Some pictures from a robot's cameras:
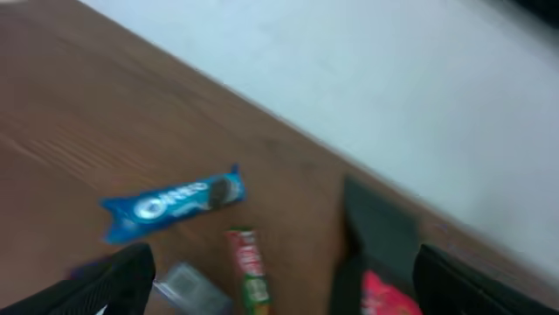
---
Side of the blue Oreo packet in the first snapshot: left.
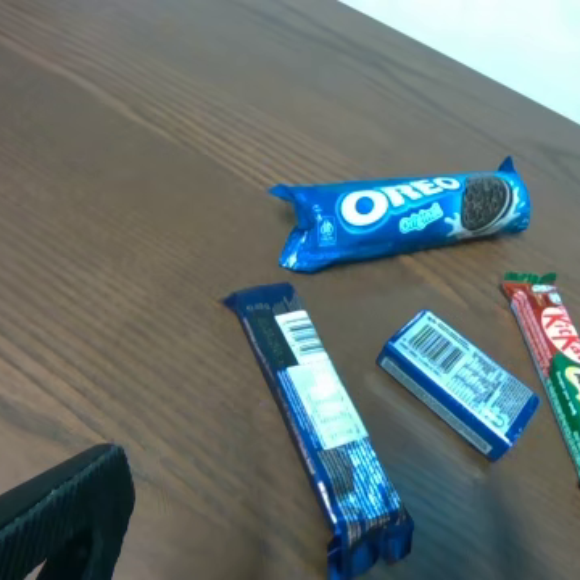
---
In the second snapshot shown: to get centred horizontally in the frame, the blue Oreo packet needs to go left.
